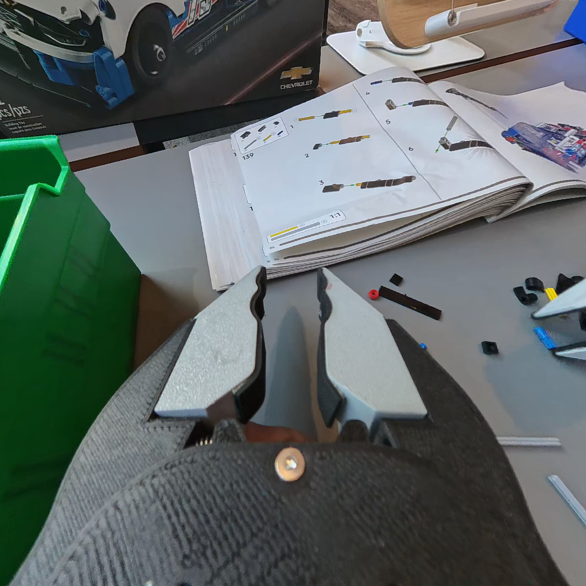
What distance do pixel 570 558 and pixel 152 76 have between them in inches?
20.04

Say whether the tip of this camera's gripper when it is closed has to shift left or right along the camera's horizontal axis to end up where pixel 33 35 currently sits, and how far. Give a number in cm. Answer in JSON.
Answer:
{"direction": "left", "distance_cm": 24.0}

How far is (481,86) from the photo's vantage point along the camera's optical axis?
0.357 meters

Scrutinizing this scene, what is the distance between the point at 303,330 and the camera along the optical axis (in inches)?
7.19

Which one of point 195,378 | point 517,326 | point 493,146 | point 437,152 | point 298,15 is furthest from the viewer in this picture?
point 298,15

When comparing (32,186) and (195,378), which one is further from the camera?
(32,186)

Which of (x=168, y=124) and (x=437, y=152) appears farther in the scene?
(x=168, y=124)

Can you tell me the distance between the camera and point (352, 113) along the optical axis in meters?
0.254

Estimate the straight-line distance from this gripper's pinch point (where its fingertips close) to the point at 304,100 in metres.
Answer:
0.308

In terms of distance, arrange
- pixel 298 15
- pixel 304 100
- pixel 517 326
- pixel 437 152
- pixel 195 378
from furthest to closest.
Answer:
pixel 304 100, pixel 298 15, pixel 437 152, pixel 517 326, pixel 195 378

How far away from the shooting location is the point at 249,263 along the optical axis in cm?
20.5

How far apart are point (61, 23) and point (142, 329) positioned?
299mm

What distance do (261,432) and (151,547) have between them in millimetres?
120

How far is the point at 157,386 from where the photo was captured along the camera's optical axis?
0.227ft

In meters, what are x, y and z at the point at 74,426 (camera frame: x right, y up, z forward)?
(-0.096, -0.059, 0.108)

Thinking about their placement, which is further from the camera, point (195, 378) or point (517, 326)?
point (517, 326)

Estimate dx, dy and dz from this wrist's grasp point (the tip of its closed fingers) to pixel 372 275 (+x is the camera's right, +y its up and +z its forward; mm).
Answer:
(67, 0, 54)

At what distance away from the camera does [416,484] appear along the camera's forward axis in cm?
4.7

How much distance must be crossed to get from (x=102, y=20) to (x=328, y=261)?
0.317m

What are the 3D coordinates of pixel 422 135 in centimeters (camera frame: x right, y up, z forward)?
(11.8, 14.4, 22.4)

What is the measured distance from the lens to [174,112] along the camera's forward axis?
31.3 cm

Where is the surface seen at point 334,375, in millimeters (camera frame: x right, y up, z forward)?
(12, -24, 73)

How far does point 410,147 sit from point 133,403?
26.8 cm

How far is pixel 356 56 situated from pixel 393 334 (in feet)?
1.648

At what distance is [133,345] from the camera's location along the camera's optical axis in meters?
0.173

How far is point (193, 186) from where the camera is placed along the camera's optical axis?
9.98 inches

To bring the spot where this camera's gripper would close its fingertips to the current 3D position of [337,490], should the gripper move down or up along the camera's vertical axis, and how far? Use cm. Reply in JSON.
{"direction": "down", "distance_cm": 5.2}
